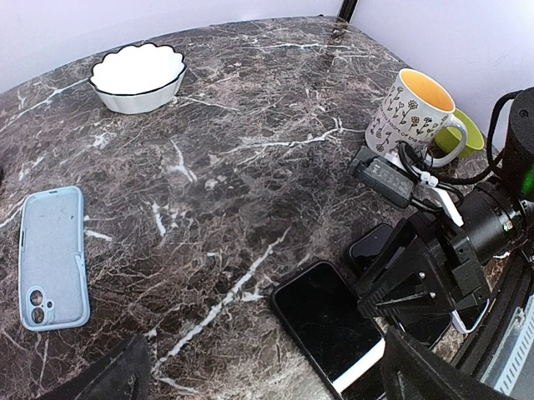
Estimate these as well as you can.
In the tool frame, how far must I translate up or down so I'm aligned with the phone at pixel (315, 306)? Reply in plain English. The up/down offset of the phone at pixel (315, 306) from the tool axis, in the tool frame, is 10.2 cm down.
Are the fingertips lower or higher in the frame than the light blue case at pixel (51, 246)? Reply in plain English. The fingertips are lower in the frame.
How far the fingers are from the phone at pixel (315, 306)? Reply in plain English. The distance from the fingertips to the phone at pixel (315, 306) is 16.9 cm.
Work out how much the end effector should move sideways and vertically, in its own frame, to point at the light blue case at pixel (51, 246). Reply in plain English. To center the light blue case at pixel (51, 246) on the tool axis, the gripper moves 21.7 cm to the left and 5.1 cm down.
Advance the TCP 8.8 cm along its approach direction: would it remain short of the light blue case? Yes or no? yes
